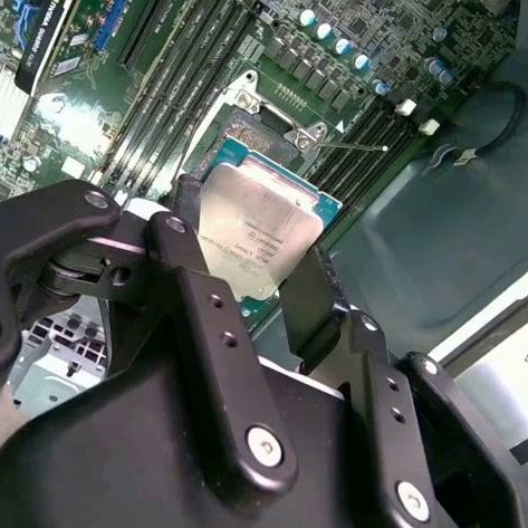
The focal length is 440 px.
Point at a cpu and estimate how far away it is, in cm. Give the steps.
Position in the image: (257, 229)
Edges: (199, 196), (300, 259)
Span in pixels = sqrt((300 - 199)^2 + (259 - 196)^2) = 119 px
Real span: about 4.2 cm
Distance = focal length * real span / span in pixels = 440 * 4.2 / 119 = 15.5 cm
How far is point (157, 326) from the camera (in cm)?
9.3
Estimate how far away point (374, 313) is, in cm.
24.7
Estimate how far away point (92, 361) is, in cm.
30.1
